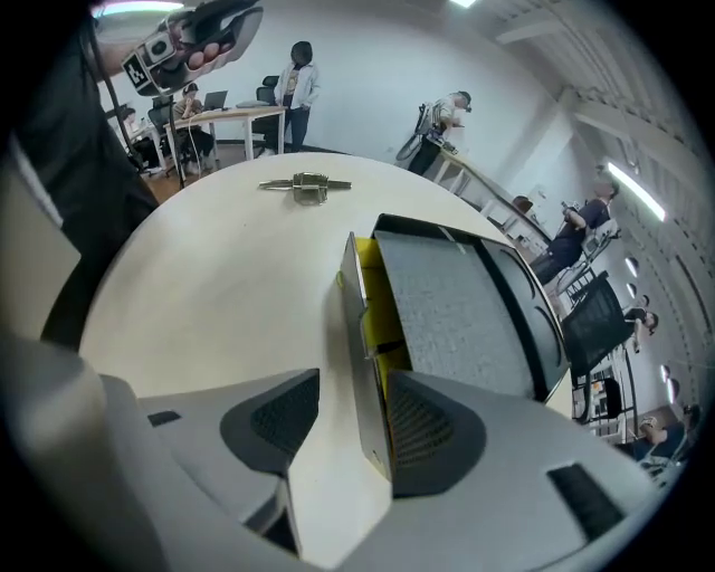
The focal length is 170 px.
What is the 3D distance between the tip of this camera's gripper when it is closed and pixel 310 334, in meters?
0.059

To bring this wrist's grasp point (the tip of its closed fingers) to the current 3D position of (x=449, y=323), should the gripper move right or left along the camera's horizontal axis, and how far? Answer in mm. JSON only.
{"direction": "right", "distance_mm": 81}

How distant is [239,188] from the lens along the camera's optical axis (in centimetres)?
24.7

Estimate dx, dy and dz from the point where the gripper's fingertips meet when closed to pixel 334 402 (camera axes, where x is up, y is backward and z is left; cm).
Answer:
(-4.7, -1.9, 1.2)

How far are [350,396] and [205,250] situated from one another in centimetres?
23.6

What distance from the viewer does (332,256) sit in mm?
209

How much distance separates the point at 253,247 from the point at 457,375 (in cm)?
24.6

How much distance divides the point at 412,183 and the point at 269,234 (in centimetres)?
41.7

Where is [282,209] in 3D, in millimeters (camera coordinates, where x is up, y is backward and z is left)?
(118, -238, 116)

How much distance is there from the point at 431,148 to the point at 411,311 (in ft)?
8.204

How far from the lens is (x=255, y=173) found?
0.283 meters

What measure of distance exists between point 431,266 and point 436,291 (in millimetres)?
28

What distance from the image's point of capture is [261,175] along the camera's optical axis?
0.282m

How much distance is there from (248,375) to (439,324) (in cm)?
16.3

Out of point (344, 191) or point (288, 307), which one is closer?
point (288, 307)

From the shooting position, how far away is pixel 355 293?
14.3 cm

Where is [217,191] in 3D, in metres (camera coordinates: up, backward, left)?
(0.170, -0.231, 0.253)

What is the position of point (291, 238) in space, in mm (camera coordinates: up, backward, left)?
(61, -210, 86)

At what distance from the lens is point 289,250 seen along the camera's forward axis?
199 millimetres

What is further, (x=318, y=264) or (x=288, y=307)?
(x=318, y=264)

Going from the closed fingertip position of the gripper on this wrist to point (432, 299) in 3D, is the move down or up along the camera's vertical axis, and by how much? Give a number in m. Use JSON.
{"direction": "up", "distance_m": 0.041}

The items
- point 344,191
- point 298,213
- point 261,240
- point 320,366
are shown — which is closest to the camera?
point 320,366

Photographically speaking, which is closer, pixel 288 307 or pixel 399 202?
pixel 288 307

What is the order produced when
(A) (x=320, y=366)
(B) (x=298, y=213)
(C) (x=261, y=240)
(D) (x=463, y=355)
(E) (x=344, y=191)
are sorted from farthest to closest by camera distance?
(E) (x=344, y=191) > (B) (x=298, y=213) > (C) (x=261, y=240) > (A) (x=320, y=366) > (D) (x=463, y=355)

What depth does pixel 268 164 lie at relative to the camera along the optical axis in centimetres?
31.3

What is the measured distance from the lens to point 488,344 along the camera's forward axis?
4.72 inches

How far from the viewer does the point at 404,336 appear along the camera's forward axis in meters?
0.110
